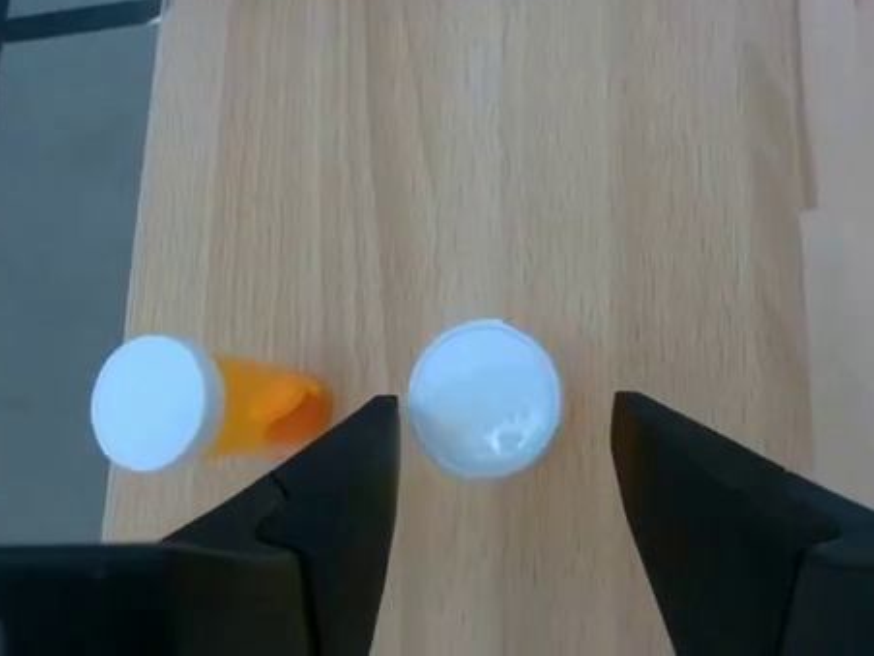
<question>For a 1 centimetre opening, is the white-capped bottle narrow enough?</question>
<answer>no</answer>
